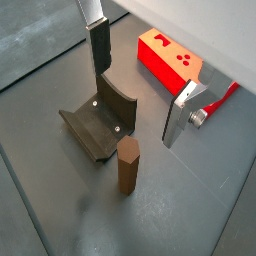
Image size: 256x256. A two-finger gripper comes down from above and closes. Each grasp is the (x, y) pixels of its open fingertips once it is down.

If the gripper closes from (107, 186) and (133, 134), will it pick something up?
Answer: Yes

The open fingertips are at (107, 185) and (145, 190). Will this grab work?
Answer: No

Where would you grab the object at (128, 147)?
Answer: [[110, 161], [145, 164]]

